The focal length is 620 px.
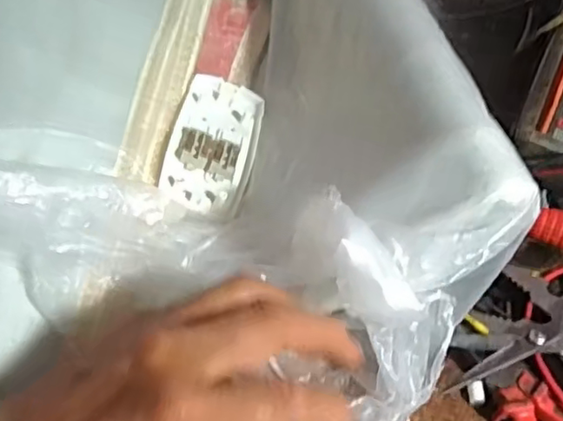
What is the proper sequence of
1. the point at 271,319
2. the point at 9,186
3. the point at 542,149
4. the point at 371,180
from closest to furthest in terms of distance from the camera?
1. the point at 271,319
2. the point at 9,186
3. the point at 371,180
4. the point at 542,149

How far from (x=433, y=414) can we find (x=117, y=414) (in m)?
0.186

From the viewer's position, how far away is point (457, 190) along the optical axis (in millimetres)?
301

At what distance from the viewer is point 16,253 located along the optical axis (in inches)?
11.49

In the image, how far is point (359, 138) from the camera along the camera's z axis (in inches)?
13.68

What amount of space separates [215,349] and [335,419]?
0.199 ft

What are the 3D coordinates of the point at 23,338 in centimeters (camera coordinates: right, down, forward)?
(-12.4, 6.2, 29.2)

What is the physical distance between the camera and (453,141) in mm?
311

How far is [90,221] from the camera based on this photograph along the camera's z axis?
31.6cm

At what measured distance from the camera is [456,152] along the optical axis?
30.9cm

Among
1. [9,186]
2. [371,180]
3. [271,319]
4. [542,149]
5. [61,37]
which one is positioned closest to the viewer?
[271,319]

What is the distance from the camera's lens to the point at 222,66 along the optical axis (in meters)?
0.456

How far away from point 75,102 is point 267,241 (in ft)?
0.451

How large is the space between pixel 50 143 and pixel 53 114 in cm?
2.0

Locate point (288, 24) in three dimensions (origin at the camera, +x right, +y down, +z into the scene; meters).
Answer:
(0.004, -0.128, 0.428)

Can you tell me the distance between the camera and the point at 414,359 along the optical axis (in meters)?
0.321

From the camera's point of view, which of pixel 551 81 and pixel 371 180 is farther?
pixel 551 81

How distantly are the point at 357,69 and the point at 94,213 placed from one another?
172 mm

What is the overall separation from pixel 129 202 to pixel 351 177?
12.2 cm

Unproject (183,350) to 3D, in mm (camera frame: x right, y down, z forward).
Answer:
(-39, 55, 241)

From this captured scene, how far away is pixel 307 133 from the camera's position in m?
0.383

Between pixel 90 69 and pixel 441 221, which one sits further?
pixel 90 69

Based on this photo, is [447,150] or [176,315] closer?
[176,315]
